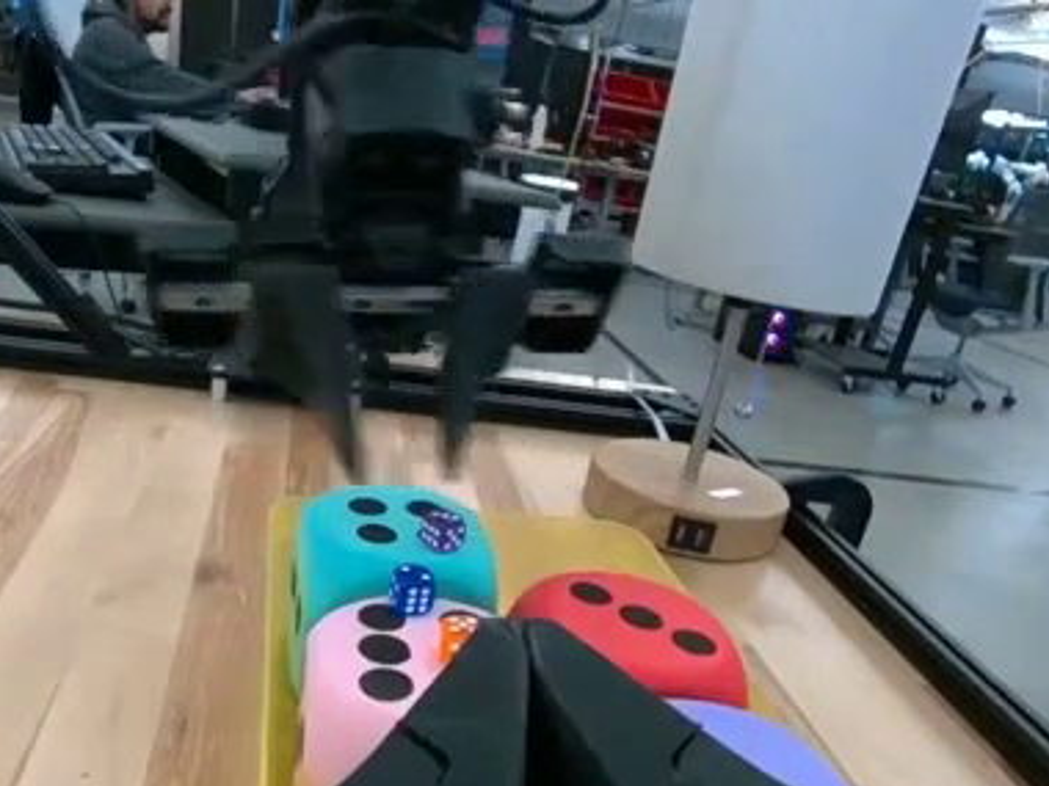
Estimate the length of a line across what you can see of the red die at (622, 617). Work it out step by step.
Real span ≈ 8.3 cm
Edge pixels: (549, 578), (746, 684)
Span in pixels = √((746 - 549)² + (684 - 578)²) = 224 px
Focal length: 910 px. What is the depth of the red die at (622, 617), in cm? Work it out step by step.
Distance from the camera = focal length · real span / span in pixels = 910 · 8.3 / 224 = 33.7 cm
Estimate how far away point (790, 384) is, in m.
4.30
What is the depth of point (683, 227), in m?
0.53
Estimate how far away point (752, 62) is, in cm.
48.1
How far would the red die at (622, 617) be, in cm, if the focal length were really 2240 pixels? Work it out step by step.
Distance from the camera = focal length · real span / span in pixels = 2240 · 8.3 / 224 = 83.0 cm
